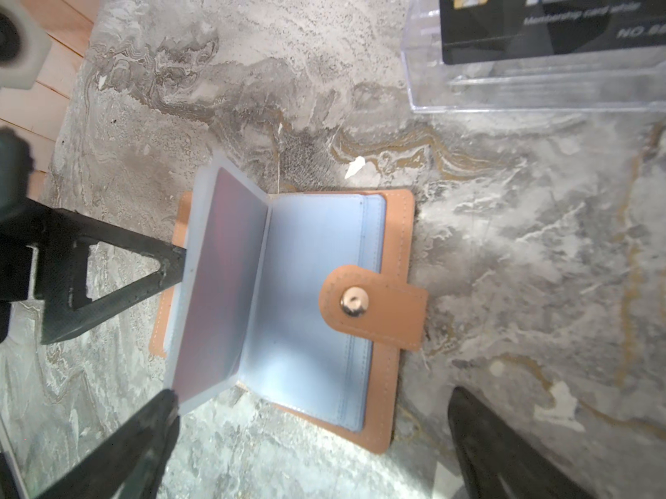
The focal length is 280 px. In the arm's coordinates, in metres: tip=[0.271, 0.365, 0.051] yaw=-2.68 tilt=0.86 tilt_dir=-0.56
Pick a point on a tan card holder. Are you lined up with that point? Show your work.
Tan card holder: at (401, 241)
Spot straight below the gripper: (350, 389)
Gap right in the image: about 0.024 m
Gap up in the image: about 0.057 m
Image right, in the arm's axes = (cos(yaw), sin(yaw)) = (cos(-2.68), sin(-2.68)) = (-0.895, -0.445)
Image up, in the arm's axes = (-sin(yaw), cos(yaw)) = (0.445, -0.895)
Move = gap right * image right + gap up * image up = 0.024 * (-0.895, -0.445) + 0.057 * (0.445, -0.895) = (0.004, -0.062) m
Target = tip + move = (0.271, 0.365) + (0.004, -0.062) = (0.275, 0.303) m
Length of the move = sqrt(0.004^2 + (-0.062)^2) = 0.062 m
Lined up (within 0.02 m)? 0.062 >= 0.02, so no
